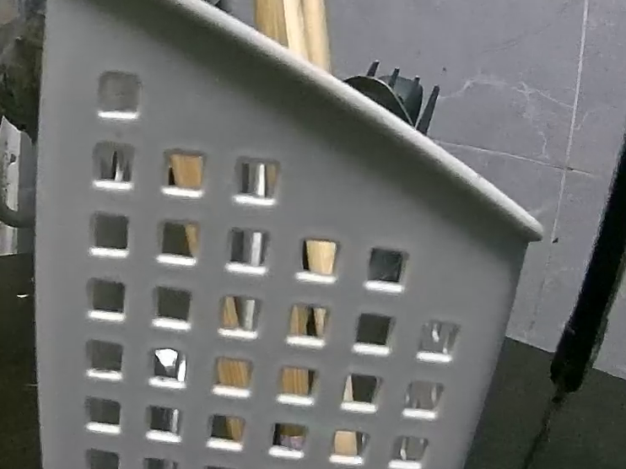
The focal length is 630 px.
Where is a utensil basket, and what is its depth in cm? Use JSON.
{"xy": [252, 369], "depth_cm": 9.3}
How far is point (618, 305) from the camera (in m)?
0.414
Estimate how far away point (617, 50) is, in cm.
37.6
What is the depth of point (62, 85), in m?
0.082
